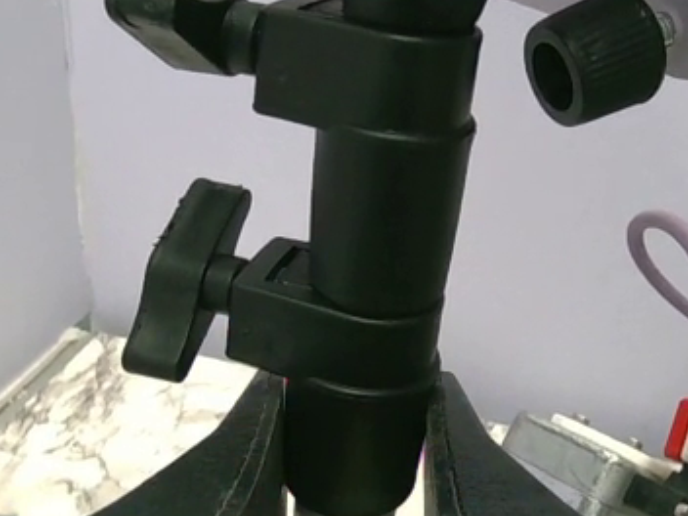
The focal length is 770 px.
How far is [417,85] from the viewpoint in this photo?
10.2cm

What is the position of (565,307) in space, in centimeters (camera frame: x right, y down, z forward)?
(21.5, 4.8, 72.9)

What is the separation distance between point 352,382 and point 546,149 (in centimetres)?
59.0

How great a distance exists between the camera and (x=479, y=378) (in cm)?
78.9

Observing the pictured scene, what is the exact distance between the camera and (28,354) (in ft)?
2.619

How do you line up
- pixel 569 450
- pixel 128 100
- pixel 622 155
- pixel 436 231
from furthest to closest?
pixel 128 100 > pixel 622 155 > pixel 569 450 > pixel 436 231

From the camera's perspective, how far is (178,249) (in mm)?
126

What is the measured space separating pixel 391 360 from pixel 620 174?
597 millimetres

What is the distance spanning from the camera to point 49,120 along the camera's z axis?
0.753m

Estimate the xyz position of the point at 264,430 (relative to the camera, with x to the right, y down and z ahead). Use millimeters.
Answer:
(-11, 25, 110)

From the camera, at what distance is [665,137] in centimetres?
63.3

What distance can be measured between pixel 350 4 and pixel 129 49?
27.15 inches

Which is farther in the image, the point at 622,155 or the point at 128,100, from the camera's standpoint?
the point at 128,100

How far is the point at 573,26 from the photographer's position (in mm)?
118

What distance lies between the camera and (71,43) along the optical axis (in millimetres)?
756

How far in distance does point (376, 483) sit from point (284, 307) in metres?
0.034

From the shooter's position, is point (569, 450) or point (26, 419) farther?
point (26, 419)
